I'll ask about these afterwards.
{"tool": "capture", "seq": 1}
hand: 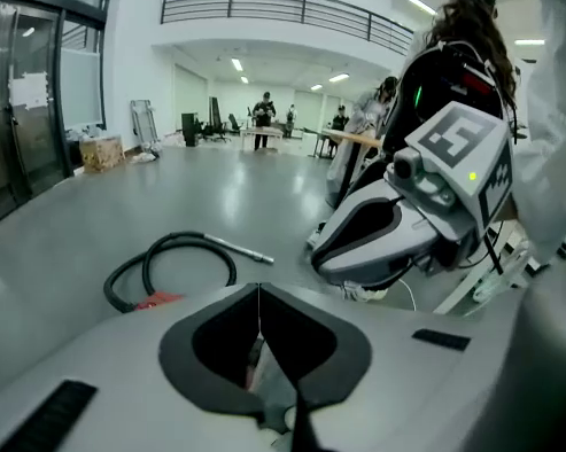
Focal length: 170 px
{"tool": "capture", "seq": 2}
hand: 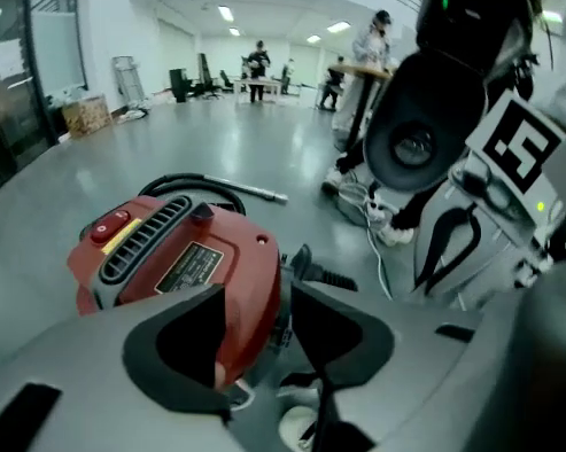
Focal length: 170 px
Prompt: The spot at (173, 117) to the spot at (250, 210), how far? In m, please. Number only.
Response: 2.173

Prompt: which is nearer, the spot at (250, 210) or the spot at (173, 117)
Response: spot at (250, 210)

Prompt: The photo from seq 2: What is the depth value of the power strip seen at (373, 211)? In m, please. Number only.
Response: 0.930

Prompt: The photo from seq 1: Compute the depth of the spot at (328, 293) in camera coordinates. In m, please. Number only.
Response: 0.968

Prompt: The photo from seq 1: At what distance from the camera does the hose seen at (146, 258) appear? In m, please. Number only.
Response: 0.803

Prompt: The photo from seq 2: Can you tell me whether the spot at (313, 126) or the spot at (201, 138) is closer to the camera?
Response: spot at (201, 138)

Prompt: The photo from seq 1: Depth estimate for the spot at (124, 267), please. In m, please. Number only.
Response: 0.691

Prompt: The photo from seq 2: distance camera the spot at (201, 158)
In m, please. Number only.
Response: 1.111

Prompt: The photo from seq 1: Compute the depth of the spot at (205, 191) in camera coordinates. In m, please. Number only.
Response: 1.686

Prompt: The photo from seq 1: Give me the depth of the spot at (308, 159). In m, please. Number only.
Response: 3.497

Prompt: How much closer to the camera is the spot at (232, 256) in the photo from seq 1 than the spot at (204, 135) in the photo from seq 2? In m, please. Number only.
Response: 0.360

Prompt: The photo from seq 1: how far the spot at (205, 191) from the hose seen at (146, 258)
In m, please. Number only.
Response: 1.054

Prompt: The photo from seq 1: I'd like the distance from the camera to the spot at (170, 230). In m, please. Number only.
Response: 1.117

